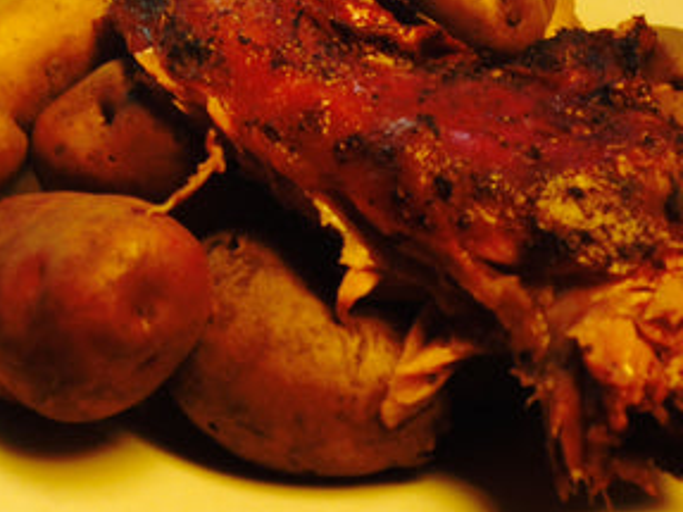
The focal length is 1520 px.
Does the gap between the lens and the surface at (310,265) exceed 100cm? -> no
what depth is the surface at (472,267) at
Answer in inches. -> 16in
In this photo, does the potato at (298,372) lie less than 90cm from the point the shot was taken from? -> yes
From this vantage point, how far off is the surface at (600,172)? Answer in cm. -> 41cm
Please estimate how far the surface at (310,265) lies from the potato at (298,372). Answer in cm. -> 3cm
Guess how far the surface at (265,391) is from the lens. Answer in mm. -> 409mm
